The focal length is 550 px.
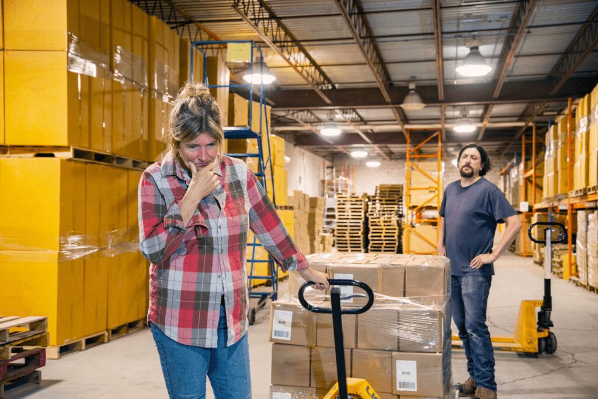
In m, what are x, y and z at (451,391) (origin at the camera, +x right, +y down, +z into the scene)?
(1.03, 1.29, 3.69)

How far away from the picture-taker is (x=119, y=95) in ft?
20.8

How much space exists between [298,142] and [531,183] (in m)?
9.79

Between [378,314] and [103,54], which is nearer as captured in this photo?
[378,314]

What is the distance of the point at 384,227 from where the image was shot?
1869cm

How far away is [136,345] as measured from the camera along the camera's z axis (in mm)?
6141

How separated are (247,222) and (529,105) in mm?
18085

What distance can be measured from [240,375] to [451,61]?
1275cm

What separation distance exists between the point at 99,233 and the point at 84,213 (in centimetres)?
35

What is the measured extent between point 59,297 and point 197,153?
4119 millimetres

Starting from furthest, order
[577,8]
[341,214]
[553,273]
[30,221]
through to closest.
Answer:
[341,214] → [553,273] → [577,8] → [30,221]

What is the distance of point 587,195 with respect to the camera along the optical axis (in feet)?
35.1

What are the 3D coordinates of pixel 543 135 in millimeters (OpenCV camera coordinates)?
(10159, -2670, 22719)

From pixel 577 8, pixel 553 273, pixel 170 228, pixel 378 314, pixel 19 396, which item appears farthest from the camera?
pixel 553 273

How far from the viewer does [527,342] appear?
18.6 feet

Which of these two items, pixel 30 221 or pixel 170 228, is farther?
pixel 30 221

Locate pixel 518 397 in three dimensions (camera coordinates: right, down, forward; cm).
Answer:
(178, 160, 443)

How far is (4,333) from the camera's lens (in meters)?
4.50

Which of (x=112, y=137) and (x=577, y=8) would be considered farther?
(x=577, y=8)

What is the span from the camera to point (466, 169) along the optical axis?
14.0ft

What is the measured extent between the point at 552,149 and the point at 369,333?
42.6ft

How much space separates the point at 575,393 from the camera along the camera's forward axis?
4570 mm

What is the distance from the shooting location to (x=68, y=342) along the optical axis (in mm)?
5574
